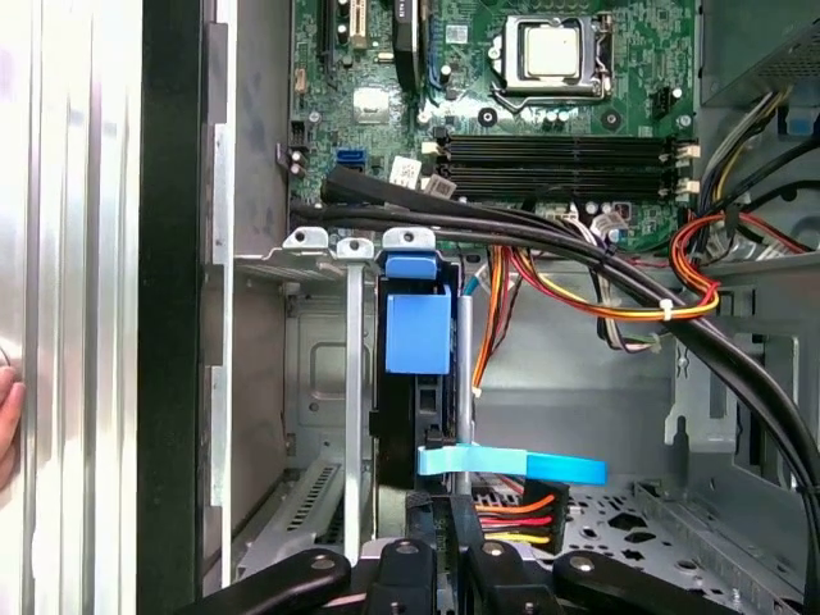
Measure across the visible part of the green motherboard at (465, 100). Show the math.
Physical span ≈ 24.9 cm
Edges: (291, 100), (695, 100)
Span in the image = 695 - 291 = 404 px
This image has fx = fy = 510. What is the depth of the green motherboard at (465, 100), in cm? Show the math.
Distance = focal length * physical span / span in the image = 510 * 24.9 / 404 = 31.4 cm
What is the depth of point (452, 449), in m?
0.16
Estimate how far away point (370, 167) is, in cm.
31.2
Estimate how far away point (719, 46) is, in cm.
29.9
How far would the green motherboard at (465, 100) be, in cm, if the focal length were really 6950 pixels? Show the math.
Distance = focal length * physical span / span in the image = 6950 * 24.9 / 404 = 428.4 cm
